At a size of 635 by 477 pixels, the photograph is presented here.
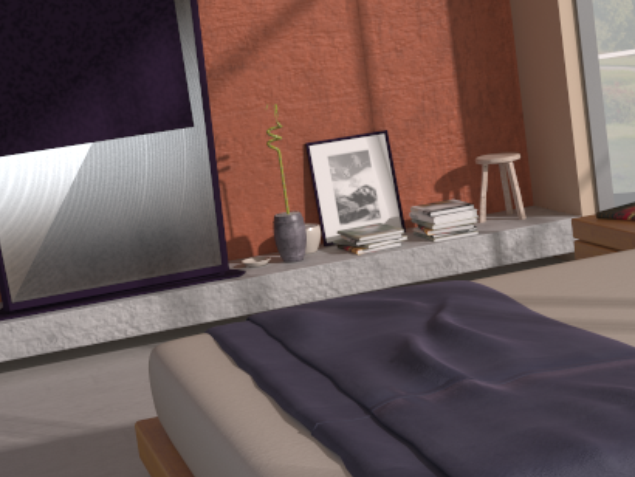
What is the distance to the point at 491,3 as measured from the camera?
7472 mm

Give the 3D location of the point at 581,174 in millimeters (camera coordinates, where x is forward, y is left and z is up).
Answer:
(7105, -1362, 333)

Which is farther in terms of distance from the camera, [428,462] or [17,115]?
[17,115]

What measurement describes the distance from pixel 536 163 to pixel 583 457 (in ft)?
16.5

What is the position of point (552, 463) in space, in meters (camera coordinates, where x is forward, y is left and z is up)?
(2.64, -0.45, -0.43)

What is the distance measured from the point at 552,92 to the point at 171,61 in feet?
6.68

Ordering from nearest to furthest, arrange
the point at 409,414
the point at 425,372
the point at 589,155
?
the point at 409,414, the point at 425,372, the point at 589,155

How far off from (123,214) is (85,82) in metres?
0.65

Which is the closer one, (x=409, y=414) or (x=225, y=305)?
(x=409, y=414)

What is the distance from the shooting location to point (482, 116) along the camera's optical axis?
7.53 metres

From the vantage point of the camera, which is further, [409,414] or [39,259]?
[39,259]

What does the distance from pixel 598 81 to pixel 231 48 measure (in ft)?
6.22

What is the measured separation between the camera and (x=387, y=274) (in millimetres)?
6868

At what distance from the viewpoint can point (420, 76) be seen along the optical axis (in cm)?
740

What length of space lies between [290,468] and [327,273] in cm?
391

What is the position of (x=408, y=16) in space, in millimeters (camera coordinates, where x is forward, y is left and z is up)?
(7345, -487, 1194)

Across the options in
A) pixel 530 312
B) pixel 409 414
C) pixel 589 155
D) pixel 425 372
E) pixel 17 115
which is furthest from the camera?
pixel 589 155

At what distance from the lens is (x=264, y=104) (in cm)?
718

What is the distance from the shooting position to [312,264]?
268 inches

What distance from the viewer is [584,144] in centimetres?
709

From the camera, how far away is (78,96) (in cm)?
648

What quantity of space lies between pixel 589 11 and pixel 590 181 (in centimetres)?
88

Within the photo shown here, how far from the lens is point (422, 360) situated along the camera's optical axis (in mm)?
3335
